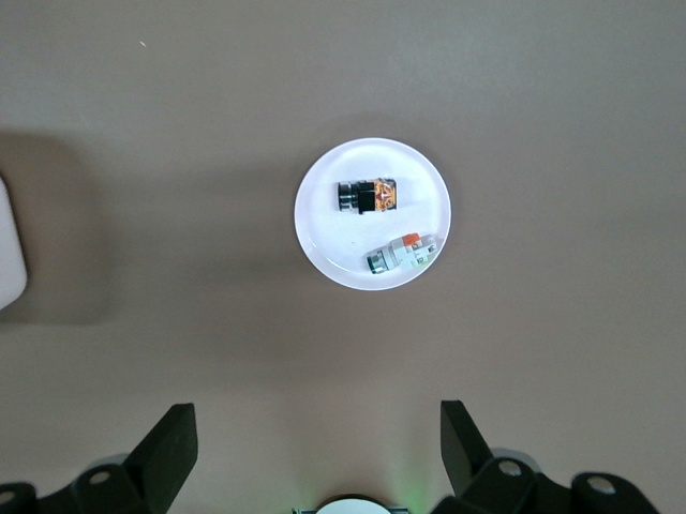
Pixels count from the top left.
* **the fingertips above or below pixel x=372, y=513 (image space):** above
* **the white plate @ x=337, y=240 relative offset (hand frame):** 0.4 cm to the right / 4.1 cm up / 35.8 cm forward
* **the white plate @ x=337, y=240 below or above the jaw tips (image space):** above
